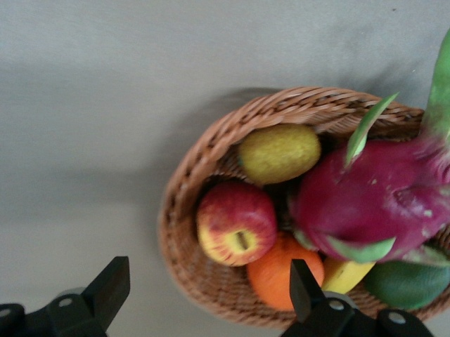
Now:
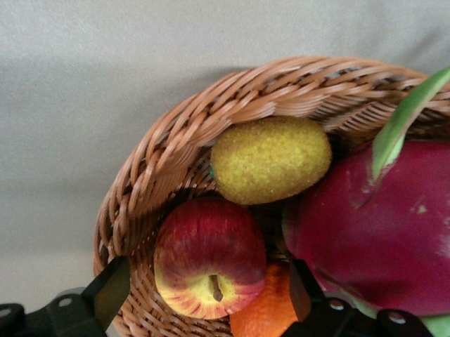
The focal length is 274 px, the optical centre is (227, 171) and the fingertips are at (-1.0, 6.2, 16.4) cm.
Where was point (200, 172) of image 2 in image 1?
[226, 163]
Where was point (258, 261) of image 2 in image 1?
[271, 222]
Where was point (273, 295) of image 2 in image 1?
[281, 250]
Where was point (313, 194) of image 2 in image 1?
[309, 176]
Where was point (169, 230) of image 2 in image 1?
[210, 202]
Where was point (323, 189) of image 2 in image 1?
[315, 173]
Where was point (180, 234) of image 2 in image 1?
[219, 203]
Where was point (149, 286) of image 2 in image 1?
[192, 245]
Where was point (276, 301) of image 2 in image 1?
[283, 254]
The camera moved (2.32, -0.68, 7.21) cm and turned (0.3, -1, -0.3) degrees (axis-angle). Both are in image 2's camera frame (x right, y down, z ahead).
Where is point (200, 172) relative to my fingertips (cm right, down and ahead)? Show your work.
Same point in image 1: (226, 163)
Lens distortion: small
Without the rotation = (226, 163) rotated by (-0.3, 1, 0.3) degrees = (231, 164)
Parallax in x = 231 - 200 = 31 px
Pixels from centre = 231 - 227 = 4 px
Depth = (focal length · move right - pixels from centre · move ahead) / parallax = (274 · 2.32 - 4 · 7.21) / 31 = (635.68 - 28.84) / 31 = 606.84 / 31 = 19.6 cm
Right of the camera = (x - centre x) · depth / focal length = (200 - 227) · 19.6 / 274 = -1.9 cm
Down from the camera = (y - centre y) · depth / focal length = (172 - 171) · 19.6 / 274 = 0.1 cm
Offset = (right, down, depth) - fingertips = (-1.9, 0.1, 19.6) - (-1.0, 6.2, 16.4) = (-0.9, -6.1, 3.2) cm
Between the fingers? no
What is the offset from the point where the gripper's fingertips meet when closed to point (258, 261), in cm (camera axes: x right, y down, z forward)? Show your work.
Same point in image 1: (271, 222)
Lens distortion: small
Without the rotation = (271, 222) rotated by (-0.3, 1, 0.3) degrees = (276, 224)
Parallax in y = 224 - 261 = -37 px
Pixels from centre = 224 - 171 = 53 px
Depth = (focal length · move down - pixels from centre · move ahead) / parallax = (274 · (-0.68) - 53 · 7.21) / (-37) = (-186.32 - 382.13) / (-37) = -568.45 / (-37) = 15.4 cm
Right of the camera = (x - centre x) · depth / focal length = (258 - 227) · 15.4 / 274 = 1.7 cm
Down from the camera = (y - centre y) · depth / focal length = (261 - 171) · 15.4 / 274 = 5.1 cm
Offset = (right, down, depth) - fingertips = (1.7, 5.1, 15.4) - (-1.0, 6.2, 16.4) = (2.7, -1.1, -1.0) cm
Between the fingers? maybe
